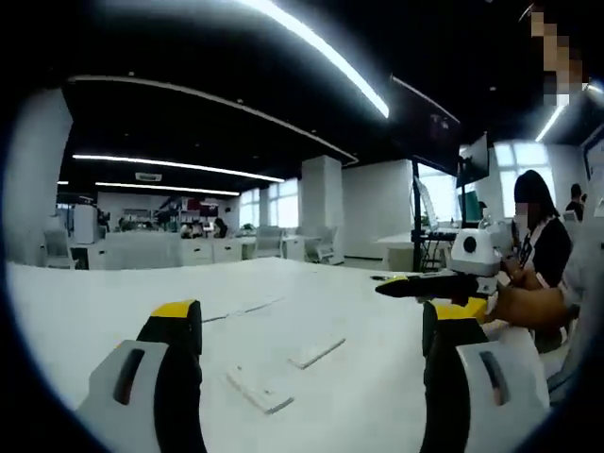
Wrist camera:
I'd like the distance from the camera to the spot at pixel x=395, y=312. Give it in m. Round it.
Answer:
0.4m.
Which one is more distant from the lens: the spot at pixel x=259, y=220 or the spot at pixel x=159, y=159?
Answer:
The spot at pixel x=259, y=220.
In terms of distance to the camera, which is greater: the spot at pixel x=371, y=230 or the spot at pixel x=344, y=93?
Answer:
The spot at pixel x=371, y=230.
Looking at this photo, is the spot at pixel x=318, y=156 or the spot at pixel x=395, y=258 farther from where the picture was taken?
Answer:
The spot at pixel x=318, y=156.
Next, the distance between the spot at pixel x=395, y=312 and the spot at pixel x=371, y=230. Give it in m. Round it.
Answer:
4.7m.
